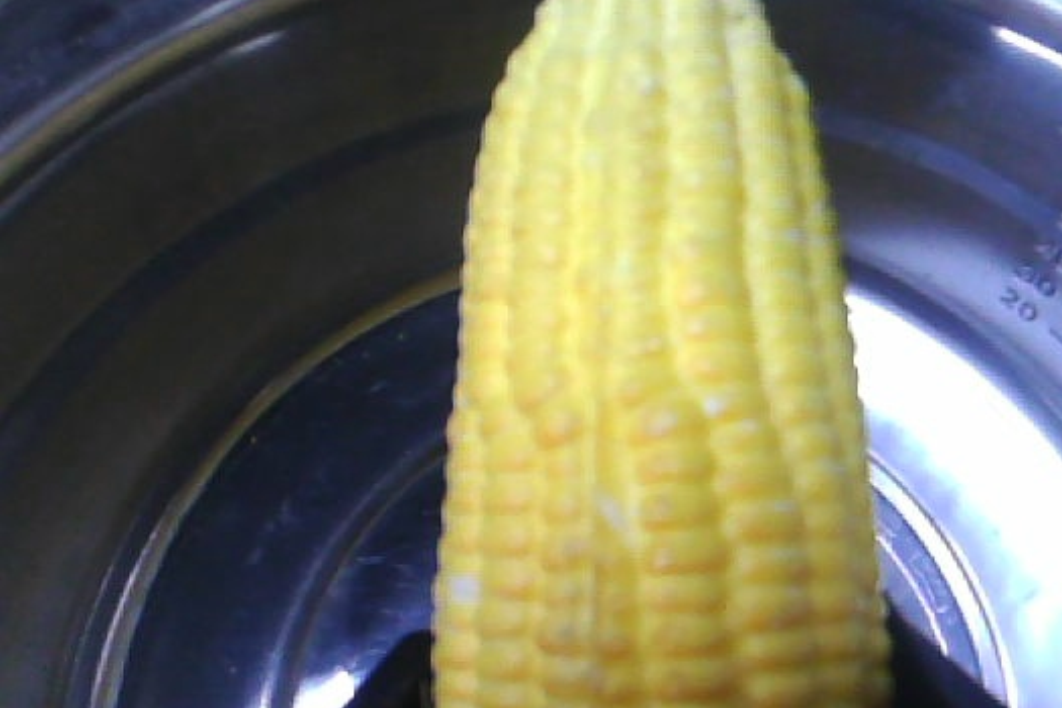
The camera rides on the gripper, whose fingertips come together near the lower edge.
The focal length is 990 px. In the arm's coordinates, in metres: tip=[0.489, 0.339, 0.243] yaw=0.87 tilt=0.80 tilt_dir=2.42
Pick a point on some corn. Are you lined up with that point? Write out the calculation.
Corn: at (656, 512)
Where the gripper would land if lowered straight down: (664, 700)
Gap right in the picture ≈ -0.001 m
Gap up in the picture ≈ 0.009 m
Picture right, in the arm's axes = (cos(yaw), sin(yaw)) = (cos(0.87), sin(0.87)) = (0.645, 0.764)
Picture up, in the arm's axes = (-sin(yaw), cos(yaw)) = (-0.764, 0.645)
Move = gap right × picture right + gap up × picture up = -0.001 × (0.645, 0.764) + 0.009 × (-0.764, 0.645) = (-0.008, 0.005) m
Target = tip + move = (0.489, 0.339) + (-0.008, 0.005) = (0.481, 0.344) m
Length of the move = √((-0.008)² + 0.005²) = 0.009 m
Lined up (within 0.02 m)? 0.009 < 0.02, so yes
